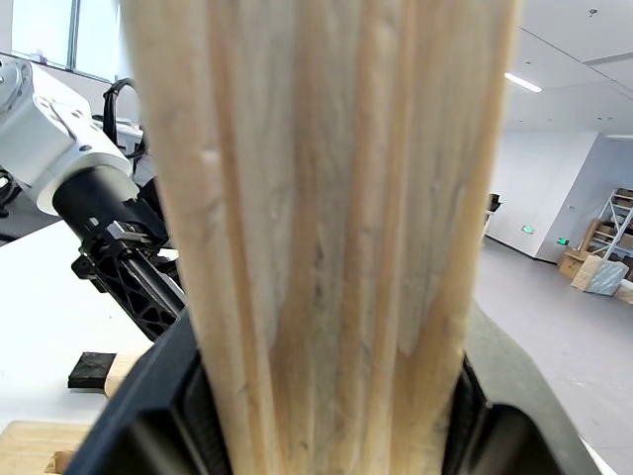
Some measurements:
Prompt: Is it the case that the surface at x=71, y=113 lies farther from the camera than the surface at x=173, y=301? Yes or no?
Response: Yes

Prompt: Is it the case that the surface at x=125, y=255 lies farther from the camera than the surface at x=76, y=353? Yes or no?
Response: No

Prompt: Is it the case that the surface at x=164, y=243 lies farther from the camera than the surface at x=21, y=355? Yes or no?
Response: No

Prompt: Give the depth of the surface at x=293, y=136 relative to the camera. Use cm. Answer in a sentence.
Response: The distance from the camera to the surface at x=293, y=136 comes out to 5.6 cm.

